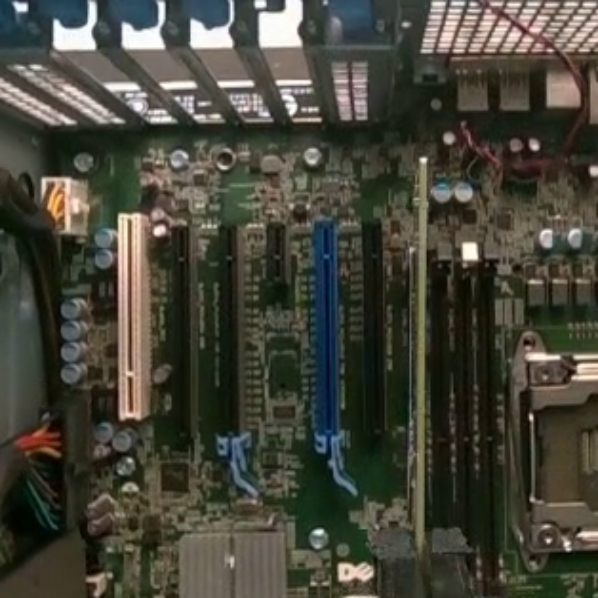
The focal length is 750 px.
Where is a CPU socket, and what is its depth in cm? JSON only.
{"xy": [595, 435], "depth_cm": 32.4}
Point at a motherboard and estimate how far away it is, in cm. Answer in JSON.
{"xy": [246, 355], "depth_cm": 32.5}
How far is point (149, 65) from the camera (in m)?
0.24
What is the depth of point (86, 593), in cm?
31.1
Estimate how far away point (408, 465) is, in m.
0.33
